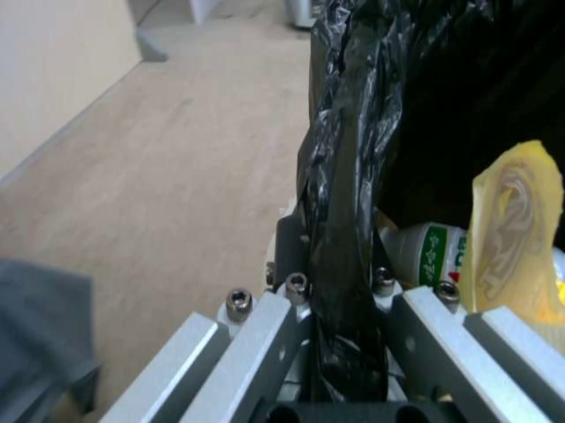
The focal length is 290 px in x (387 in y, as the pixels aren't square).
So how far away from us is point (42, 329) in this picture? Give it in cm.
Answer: 31.0
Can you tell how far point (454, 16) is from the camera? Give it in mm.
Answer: 142
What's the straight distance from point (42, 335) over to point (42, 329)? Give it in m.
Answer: 0.012
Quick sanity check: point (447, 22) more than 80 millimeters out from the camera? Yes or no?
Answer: yes
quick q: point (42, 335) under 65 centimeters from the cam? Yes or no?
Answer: yes
